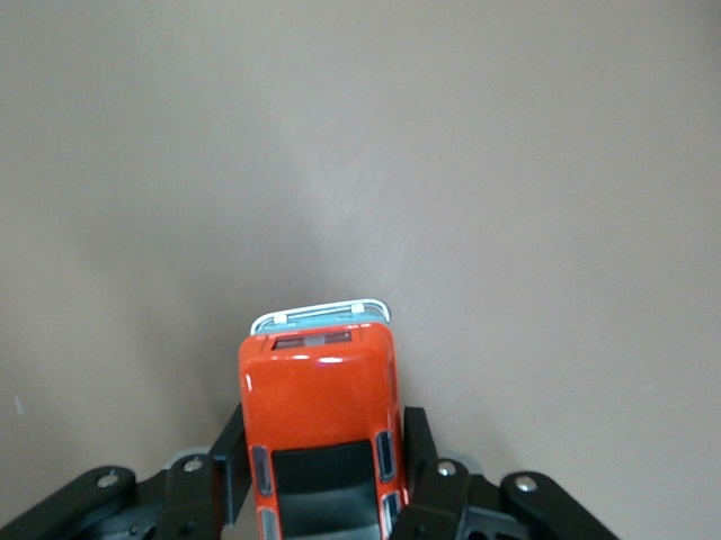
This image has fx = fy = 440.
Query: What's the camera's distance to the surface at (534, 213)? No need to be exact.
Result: 23 cm
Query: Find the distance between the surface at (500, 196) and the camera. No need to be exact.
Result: 22 cm
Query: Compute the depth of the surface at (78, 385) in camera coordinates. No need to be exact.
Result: 21 cm
